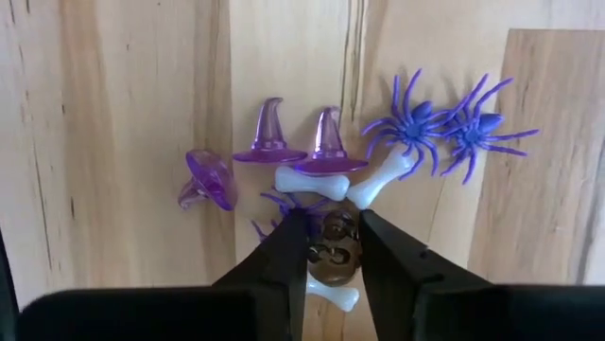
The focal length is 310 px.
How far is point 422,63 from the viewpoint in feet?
0.318

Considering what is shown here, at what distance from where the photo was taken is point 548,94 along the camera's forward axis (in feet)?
0.320

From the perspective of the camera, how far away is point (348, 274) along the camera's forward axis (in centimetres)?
10.2

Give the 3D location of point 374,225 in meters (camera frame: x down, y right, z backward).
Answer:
(0.016, 0.019, -0.089)

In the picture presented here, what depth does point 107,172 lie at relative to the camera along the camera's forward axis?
11.0cm

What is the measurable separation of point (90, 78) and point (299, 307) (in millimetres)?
100

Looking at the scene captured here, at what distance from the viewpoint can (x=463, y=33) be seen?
9.4 centimetres

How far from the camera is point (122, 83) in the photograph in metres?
0.102

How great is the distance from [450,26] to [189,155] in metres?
0.094

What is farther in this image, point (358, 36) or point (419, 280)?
point (358, 36)

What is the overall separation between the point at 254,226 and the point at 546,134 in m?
0.105

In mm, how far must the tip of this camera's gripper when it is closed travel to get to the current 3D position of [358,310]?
39

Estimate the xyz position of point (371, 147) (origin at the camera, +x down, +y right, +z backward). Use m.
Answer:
(-0.008, 0.021, -0.103)

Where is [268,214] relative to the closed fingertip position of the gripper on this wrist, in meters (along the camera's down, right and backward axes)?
(-0.002, -0.025, -0.002)

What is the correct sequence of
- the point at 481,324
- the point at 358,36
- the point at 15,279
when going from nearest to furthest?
the point at 481,324, the point at 358,36, the point at 15,279

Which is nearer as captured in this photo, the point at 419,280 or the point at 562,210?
the point at 419,280

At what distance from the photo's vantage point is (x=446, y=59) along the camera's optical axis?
0.096 meters

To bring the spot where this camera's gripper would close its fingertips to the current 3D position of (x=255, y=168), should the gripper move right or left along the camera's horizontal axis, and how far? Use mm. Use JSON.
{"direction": "left", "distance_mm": 29}

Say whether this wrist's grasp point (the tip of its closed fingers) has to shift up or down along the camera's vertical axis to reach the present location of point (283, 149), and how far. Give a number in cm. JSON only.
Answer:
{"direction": "up", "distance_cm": 2.6}

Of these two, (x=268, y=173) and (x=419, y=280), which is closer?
(x=419, y=280)

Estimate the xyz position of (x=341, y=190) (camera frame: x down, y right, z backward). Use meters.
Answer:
(0.007, 0.011, -0.102)

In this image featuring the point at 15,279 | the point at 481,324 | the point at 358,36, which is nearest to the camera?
the point at 481,324

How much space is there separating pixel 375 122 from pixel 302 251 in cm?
5.0

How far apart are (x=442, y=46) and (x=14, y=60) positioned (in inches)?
5.55

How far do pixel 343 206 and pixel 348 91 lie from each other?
3.9 centimetres

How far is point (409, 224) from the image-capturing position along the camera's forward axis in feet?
0.361

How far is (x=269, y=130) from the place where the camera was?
0.104 m
